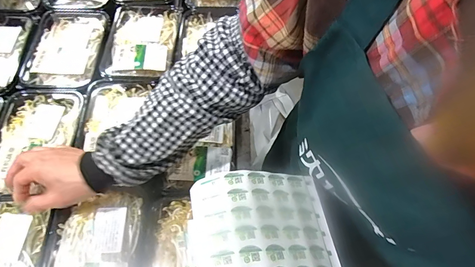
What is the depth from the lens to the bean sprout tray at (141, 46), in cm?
56.9
